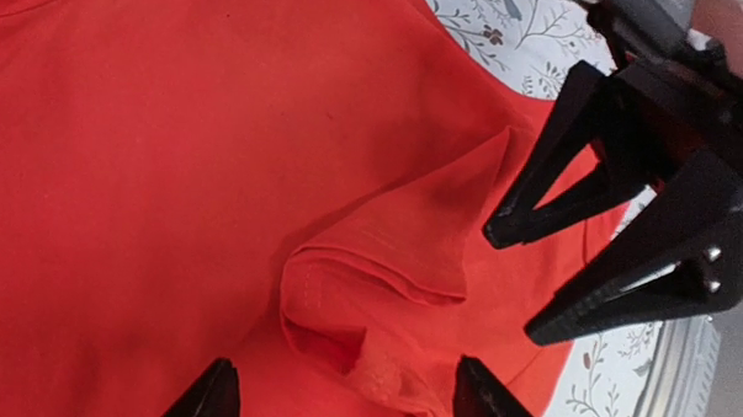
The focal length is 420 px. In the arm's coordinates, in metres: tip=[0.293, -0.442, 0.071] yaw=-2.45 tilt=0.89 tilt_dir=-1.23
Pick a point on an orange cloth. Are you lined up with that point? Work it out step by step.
Orange cloth: pixel (232, 146)
Spot straight below the gripper: (280, 356)
Error right in the image: about -0.024 m
Error up in the image: about 0.084 m
Image right, in the arm's axes = (cos(yaw), sin(yaw)) = (cos(-2.45), sin(-2.45)) = (-0.770, -0.638)
Image up, in the arm's axes = (-sin(yaw), cos(yaw)) = (0.638, -0.770)
Move = error right * image right + error up * image up = -0.024 * (-0.770, -0.638) + 0.084 * (0.638, -0.770) = (0.072, -0.049) m
Goal = tip + move = (0.293, -0.442) + (0.072, -0.049) = (0.365, -0.491) m
Length of the move = sqrt(0.072^2 + (-0.049)^2) = 0.087 m
Lined up (within 0.02 m)? 0.087 >= 0.02, so no
